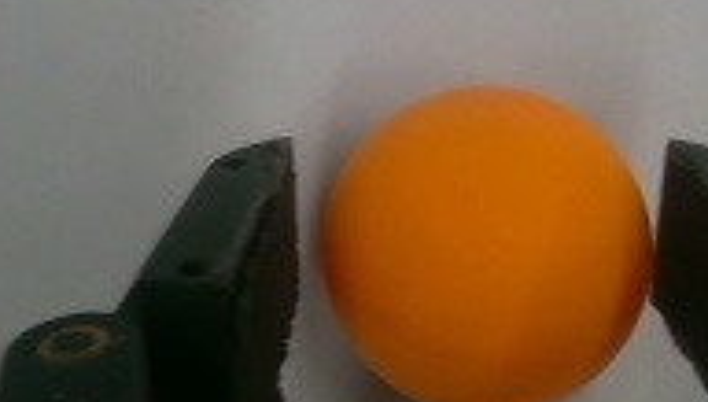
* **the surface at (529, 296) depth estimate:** 8 centimetres
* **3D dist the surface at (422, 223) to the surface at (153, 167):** 6 centimetres
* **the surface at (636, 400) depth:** 13 centimetres
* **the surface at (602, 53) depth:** 12 centimetres
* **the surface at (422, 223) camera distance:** 8 centimetres
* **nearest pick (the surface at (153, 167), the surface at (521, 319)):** the surface at (521, 319)
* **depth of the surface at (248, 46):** 13 centimetres
